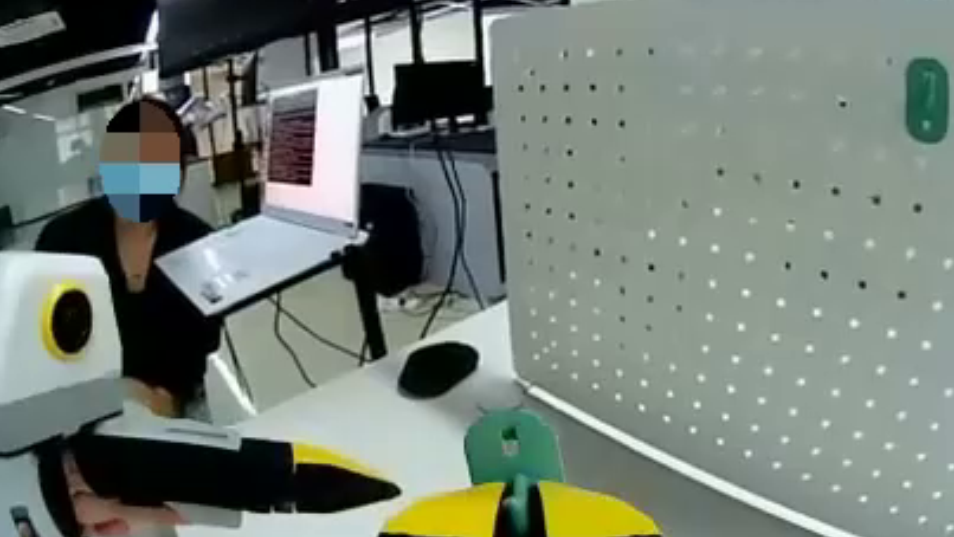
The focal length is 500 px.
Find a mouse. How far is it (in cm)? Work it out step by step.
Position in the image: (432, 367)
Edge pixels: (401, 377), (476, 362)
Size in the image = √((476 - 401)² + (377 - 362)²) = 76 px
True size ≈ 8.7 cm
Distance = focal length × true size / size in the image = 500 × 8.7 / 76 = 57.2 cm
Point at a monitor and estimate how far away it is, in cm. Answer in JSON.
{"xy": [311, 117], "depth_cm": 74.2}
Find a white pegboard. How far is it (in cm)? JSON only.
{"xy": [806, 306], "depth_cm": 27.4}
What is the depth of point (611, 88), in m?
0.343
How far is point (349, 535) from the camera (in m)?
0.339
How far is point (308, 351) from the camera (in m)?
2.184
